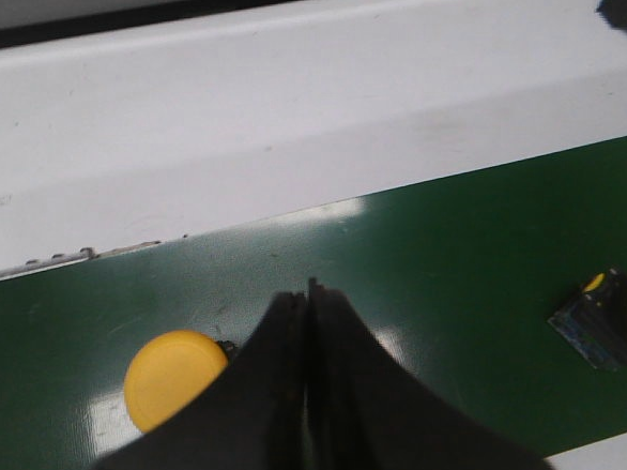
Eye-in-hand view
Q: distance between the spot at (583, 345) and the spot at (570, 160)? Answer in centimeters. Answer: 10 centimeters
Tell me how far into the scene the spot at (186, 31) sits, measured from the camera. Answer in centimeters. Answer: 39 centimeters
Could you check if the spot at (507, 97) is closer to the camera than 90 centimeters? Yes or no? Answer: yes
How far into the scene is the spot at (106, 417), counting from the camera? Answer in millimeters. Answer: 255 millimeters
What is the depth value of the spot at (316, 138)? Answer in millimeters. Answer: 370 millimeters
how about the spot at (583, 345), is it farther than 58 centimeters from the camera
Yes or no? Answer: no
